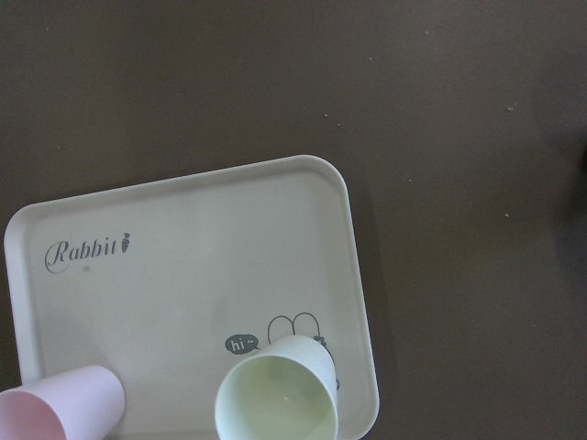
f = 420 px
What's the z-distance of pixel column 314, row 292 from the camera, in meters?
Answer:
approx. 0.333 m
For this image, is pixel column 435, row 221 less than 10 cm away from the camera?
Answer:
no
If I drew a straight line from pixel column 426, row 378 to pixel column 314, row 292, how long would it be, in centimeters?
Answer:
approx. 10.4 cm
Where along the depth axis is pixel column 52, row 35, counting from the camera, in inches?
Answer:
approx. 15.1 in
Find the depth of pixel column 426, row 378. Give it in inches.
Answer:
approx. 12.5 in
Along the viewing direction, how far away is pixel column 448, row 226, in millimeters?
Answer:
approx. 316 mm
